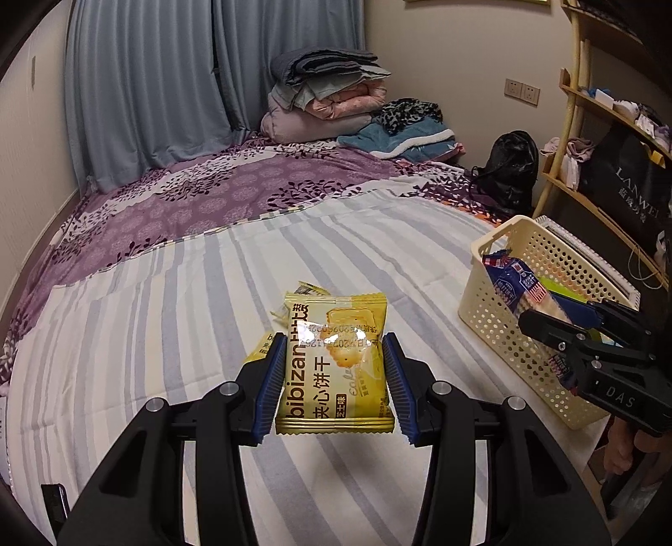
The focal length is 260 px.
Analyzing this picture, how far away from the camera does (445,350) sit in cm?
27.7

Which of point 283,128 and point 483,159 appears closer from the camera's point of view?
point 483,159

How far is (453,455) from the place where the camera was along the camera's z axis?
4.6 cm

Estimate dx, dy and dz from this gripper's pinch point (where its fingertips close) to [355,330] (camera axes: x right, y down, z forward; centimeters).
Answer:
(1.0, -0.9, -1.4)

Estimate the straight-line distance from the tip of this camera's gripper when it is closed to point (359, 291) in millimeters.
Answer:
229

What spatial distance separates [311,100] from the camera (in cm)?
104.5

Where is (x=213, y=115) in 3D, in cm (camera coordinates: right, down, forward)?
(-63.5, -84.3, 106.8)

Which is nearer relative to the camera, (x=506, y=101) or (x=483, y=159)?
(x=506, y=101)

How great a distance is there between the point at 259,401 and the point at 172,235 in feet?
2.334

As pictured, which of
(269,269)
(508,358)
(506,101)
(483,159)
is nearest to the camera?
(508,358)

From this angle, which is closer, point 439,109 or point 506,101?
point 506,101

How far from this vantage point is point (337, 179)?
2.876 feet

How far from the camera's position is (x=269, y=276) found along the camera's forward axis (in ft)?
1.275

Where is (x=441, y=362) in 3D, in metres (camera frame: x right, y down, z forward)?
(0.123, 0.100, 0.266)

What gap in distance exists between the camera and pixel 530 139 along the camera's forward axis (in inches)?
25.22

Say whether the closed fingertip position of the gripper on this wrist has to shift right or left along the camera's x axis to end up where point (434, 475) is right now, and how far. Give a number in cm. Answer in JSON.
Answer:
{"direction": "right", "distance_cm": 2.4}

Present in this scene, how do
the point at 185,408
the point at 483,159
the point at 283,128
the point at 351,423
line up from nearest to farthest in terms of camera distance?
the point at 185,408 < the point at 351,423 < the point at 483,159 < the point at 283,128

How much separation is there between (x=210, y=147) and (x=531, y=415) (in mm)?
1528

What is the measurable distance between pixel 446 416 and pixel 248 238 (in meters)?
0.490

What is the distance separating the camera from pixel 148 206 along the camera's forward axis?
0.770m

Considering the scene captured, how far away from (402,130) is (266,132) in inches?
28.92

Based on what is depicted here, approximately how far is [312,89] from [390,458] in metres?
1.352

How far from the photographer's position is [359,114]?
1182 millimetres

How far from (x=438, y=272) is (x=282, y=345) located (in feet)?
1.075

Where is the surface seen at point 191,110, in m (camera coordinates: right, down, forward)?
(-0.748, -0.871, 1.007)

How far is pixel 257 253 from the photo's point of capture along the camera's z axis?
0.443 meters

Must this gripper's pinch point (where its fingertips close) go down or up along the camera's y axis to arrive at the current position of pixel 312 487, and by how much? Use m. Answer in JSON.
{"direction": "down", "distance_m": 0.155}
